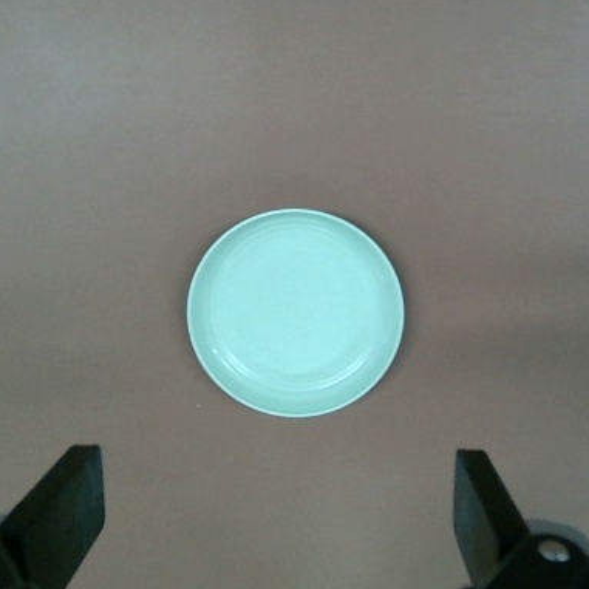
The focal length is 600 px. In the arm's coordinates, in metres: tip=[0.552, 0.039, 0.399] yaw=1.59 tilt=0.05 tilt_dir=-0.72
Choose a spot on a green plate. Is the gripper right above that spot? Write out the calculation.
Green plate: at (296, 313)
Going straight down, the gripper lands at: (323, 243)
Gap right in the image ~ -0.027 m
Gap up in the image ~ -0.067 m
Image right, in the arm's axes = (cos(yaw), sin(yaw)) = (cos(1.59), sin(1.59)) = (-0.019, 1.000)
Image up, in the arm's axes = (-sin(yaw), cos(yaw)) = (-1.000, -0.019)
Move = gap right * image right + gap up * image up = -0.027 * (-0.019, 1.000) + (-0.067) * (-1.000, -0.019) = (0.068, -0.026) m
New position = tip + move = (0.552, 0.039) + (0.068, -0.026) = (0.620, 0.013) m
Distance to move = sqrt(0.068**2 + (-0.026)**2) = 0.073 m
Lined up (within 0.02 m)? 0.073 >= 0.02, so no
